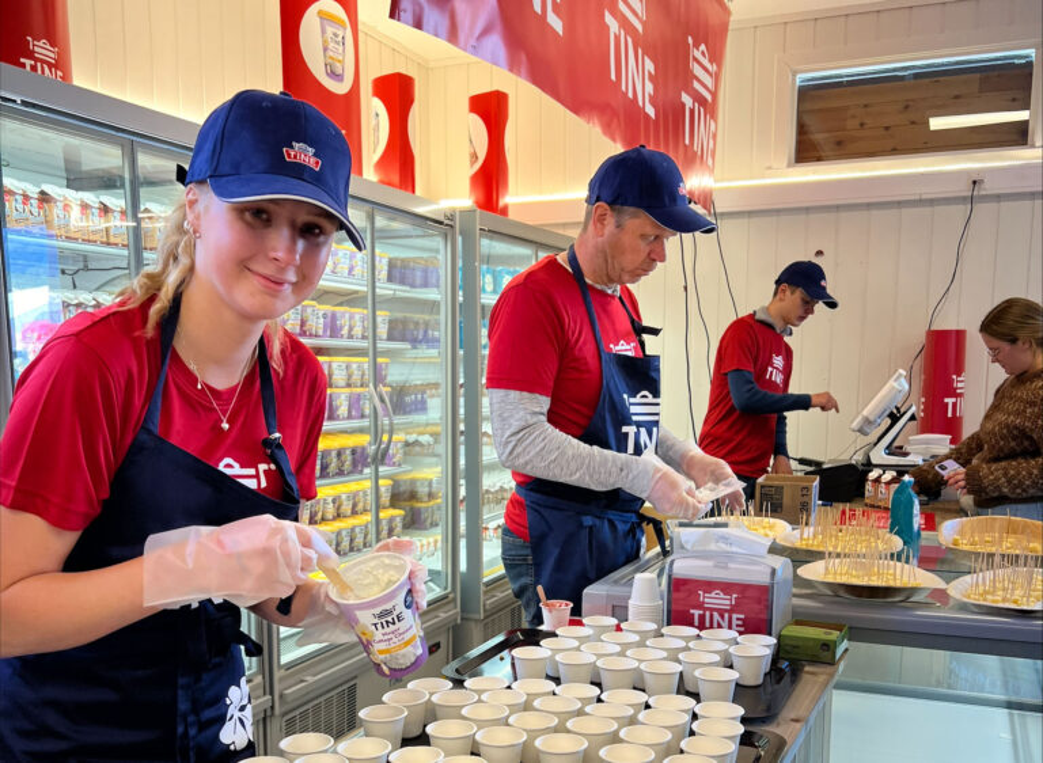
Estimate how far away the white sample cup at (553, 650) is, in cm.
145.1
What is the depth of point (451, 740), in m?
1.106
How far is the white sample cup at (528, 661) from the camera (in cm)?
138.1
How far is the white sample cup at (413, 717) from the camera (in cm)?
119.5
